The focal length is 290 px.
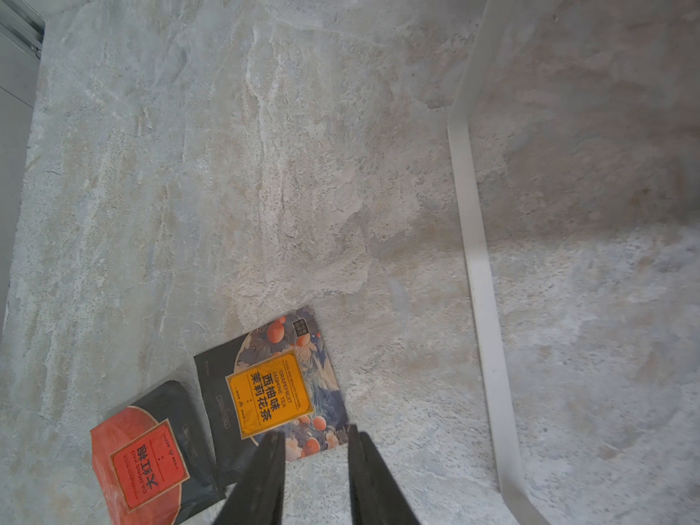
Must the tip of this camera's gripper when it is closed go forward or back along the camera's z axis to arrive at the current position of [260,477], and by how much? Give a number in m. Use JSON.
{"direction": "back", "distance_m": 0.025}

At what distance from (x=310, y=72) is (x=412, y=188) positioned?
0.115 meters

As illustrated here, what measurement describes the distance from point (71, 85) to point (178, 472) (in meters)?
0.337

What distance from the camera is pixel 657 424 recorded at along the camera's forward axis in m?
0.153

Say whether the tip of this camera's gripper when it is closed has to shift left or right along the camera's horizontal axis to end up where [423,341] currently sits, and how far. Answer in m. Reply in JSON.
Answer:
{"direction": "right", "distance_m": 0.051}

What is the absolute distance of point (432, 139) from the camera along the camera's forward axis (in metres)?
0.197

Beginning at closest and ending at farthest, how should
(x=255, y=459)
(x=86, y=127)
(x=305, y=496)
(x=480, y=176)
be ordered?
1. (x=255, y=459)
2. (x=305, y=496)
3. (x=480, y=176)
4. (x=86, y=127)

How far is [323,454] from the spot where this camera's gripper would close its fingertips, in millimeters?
89

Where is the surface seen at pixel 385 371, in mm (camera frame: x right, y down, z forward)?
(19, 59, 171)

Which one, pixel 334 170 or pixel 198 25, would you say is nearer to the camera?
pixel 334 170

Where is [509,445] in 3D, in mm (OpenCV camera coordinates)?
(80, 87, 156)

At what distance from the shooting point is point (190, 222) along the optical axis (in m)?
0.209

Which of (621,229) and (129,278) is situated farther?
(129,278)

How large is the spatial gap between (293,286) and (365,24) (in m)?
0.186

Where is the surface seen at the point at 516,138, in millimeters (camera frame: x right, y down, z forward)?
(96, -68, 189)

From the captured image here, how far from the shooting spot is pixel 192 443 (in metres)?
0.173

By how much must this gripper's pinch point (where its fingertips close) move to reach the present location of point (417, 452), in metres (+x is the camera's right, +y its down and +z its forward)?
(0.046, 0.042, 0.068)

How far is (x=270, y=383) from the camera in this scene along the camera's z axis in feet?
0.577

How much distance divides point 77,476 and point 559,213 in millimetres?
349

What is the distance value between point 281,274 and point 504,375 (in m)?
0.139

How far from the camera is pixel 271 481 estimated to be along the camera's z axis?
0.068m

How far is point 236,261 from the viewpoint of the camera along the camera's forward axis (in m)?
0.198

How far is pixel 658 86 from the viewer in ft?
0.608

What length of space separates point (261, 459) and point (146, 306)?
179 millimetres

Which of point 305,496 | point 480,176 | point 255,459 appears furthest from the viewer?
point 480,176

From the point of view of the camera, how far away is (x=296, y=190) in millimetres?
202

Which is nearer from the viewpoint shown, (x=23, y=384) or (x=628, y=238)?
(x=628, y=238)
